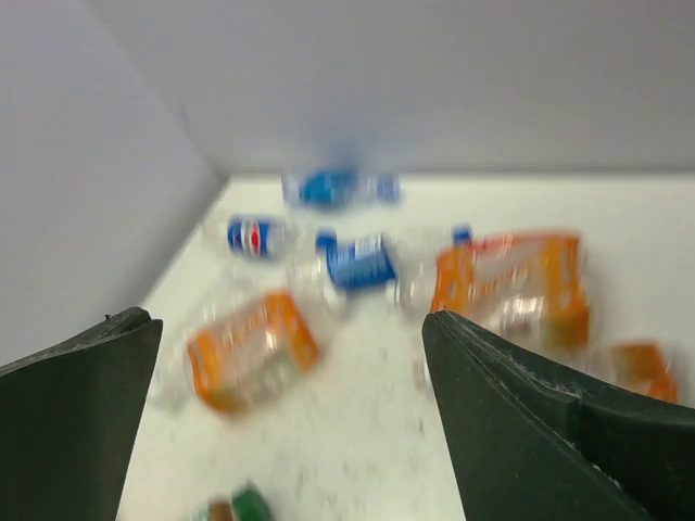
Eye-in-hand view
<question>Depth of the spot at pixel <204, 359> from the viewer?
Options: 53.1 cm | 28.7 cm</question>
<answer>53.1 cm</answer>
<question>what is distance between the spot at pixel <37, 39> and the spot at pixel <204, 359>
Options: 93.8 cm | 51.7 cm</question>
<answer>51.7 cm</answer>
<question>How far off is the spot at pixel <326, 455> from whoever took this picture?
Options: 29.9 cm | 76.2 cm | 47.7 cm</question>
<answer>47.7 cm</answer>
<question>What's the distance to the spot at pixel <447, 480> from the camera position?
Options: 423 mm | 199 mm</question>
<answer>423 mm</answer>
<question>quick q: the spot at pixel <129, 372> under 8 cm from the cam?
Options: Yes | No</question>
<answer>No</answer>
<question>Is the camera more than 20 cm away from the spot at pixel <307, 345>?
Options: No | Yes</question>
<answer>Yes</answer>
